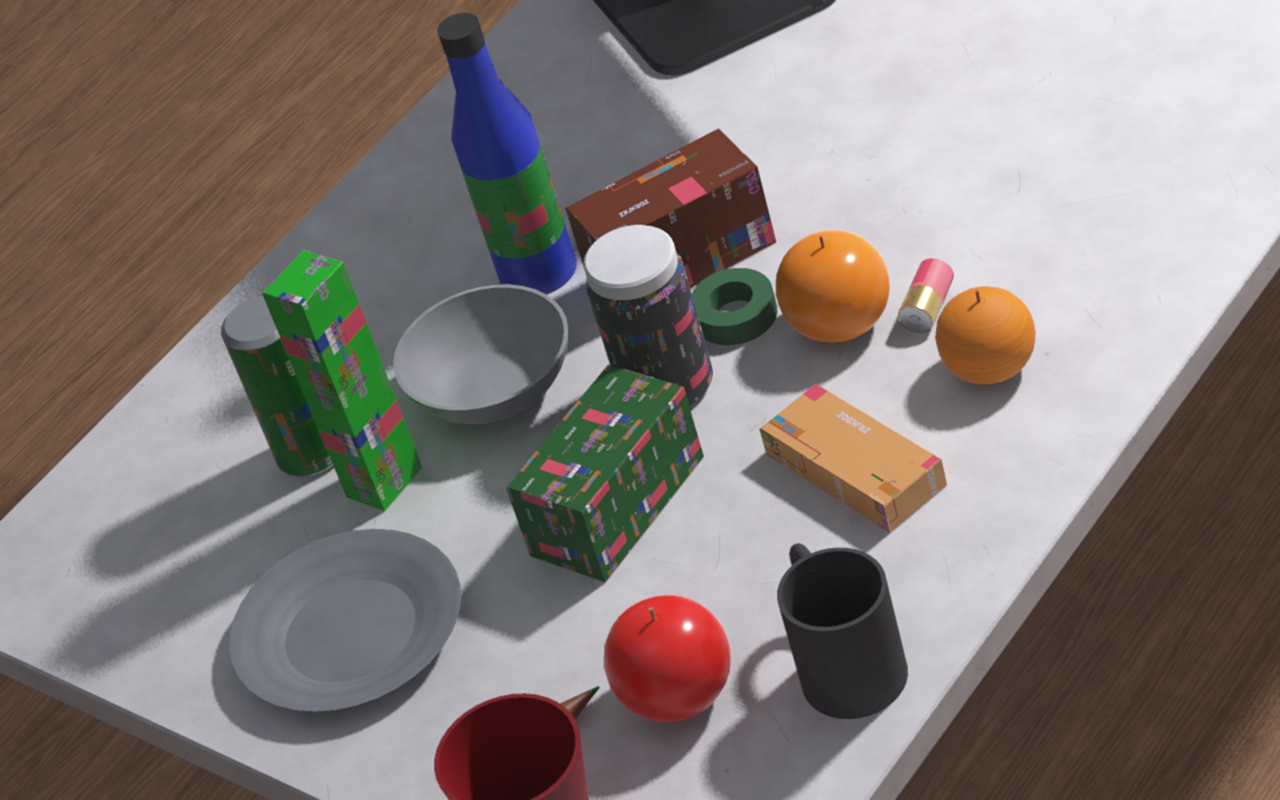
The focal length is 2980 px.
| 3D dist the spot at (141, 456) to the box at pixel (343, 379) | 0.25 meters |
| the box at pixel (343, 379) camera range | 2.00 meters |
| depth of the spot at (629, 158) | 2.30 meters |
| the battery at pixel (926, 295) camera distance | 2.08 meters |
